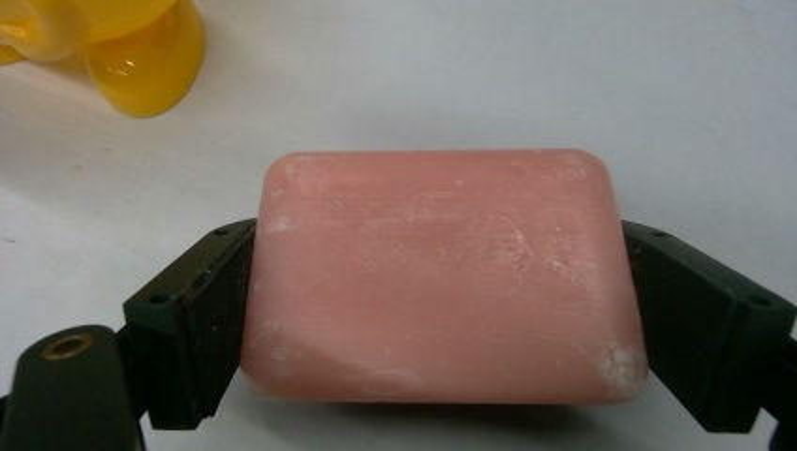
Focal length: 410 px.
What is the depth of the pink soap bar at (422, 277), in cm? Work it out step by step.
Physical span ~ 7.0 cm
Edge pixels: (250, 277), (630, 277)
Span in pixels = 630 - 250 = 380 px
Distance from the camera = focal length * physical span / span in pixels = 410 * 7.0 / 380 = 7.6 cm
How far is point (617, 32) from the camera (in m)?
0.14
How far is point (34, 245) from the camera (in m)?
0.12
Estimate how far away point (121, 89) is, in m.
0.12
